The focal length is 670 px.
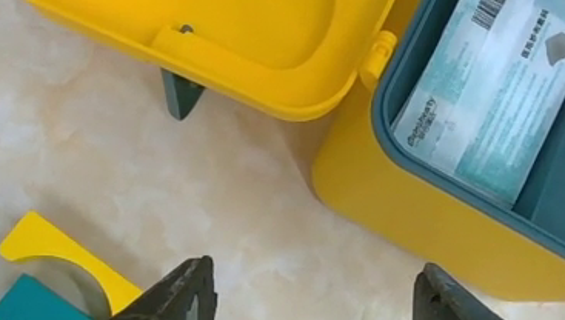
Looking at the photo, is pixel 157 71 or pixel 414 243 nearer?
pixel 414 243

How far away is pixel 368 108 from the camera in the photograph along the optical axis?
0.254 meters

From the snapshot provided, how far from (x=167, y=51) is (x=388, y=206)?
0.397ft

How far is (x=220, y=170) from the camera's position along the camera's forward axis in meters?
0.365

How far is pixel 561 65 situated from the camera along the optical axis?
0.914 ft

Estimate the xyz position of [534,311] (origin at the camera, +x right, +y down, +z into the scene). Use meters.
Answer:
(0.149, 0.089, 0.382)

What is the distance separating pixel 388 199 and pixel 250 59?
8.7 centimetres

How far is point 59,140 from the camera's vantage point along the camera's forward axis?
35.2 centimetres

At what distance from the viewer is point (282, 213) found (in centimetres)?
36.6

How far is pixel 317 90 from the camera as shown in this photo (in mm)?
269

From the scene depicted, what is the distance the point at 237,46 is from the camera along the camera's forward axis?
29.2 centimetres

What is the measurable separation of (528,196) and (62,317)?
8.49 inches

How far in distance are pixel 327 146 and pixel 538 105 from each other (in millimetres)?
100

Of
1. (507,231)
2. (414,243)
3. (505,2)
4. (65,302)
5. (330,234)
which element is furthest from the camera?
(330,234)

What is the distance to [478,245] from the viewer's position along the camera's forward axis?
0.966ft

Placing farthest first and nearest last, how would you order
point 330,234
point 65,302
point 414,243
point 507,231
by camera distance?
1. point 330,234
2. point 414,243
3. point 65,302
4. point 507,231

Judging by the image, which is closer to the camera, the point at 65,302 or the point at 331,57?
the point at 331,57

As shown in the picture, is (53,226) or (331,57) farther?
(53,226)

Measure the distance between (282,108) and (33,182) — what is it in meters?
0.156

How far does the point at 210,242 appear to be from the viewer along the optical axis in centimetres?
35.5

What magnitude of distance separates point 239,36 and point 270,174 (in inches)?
3.86

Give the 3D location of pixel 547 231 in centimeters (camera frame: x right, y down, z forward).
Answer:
(11.3, 3.1, 27.8)

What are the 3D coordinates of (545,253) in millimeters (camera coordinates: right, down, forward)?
(104, 37, 258)
